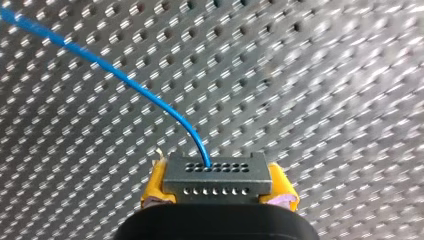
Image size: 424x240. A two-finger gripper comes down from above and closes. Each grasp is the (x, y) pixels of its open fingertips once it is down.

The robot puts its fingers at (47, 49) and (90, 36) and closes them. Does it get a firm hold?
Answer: No

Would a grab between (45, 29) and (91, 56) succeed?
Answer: No

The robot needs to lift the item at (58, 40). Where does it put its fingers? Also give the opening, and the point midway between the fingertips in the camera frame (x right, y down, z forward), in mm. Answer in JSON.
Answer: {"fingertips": [[62, 56], [63, 23]], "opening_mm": 26, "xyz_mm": [-123, -72, 247]}

